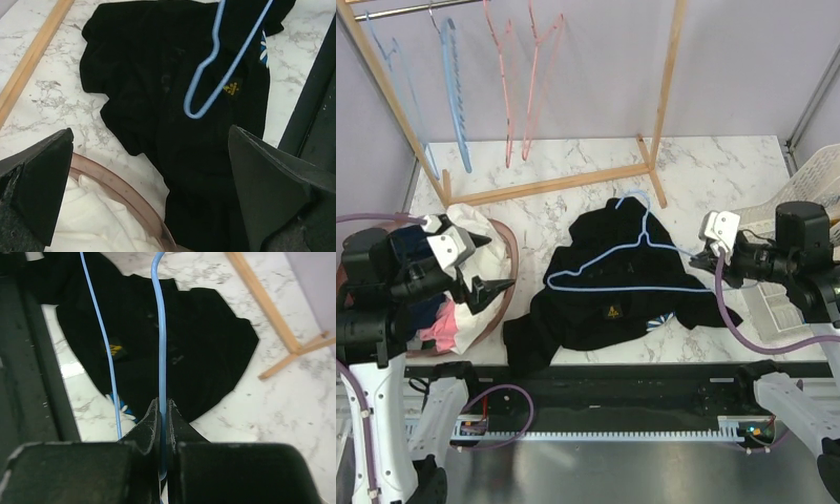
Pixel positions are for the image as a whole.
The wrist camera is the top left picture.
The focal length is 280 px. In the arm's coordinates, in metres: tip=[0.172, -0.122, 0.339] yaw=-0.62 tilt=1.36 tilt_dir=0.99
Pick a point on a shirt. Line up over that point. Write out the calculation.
Shirt: pixel (149, 48)
Spot straight below the gripper: (190, 202)
Error right in the image ≈ -0.064 m
Error up in the image ≈ 0.298 m
Image right, in the arm's axes = (cos(yaw), sin(yaw)) = (cos(-0.62), sin(-0.62)) = (0.814, -0.581)
Image up, in the arm's axes = (-sin(yaw), cos(yaw)) = (0.581, 0.814)
Move = error right * image right + error up * image up = -0.064 * (0.814, -0.581) + 0.298 * (0.581, 0.814) = (0.121, 0.280) m
Target = tip + move = (0.172, -0.122) + (0.121, 0.280) = (0.293, 0.158) m
Length of the move = sqrt(0.121^2 + 0.280^2) = 0.305 m
Lined up already (within 0.02 m)? 0.305 >= 0.02, so no
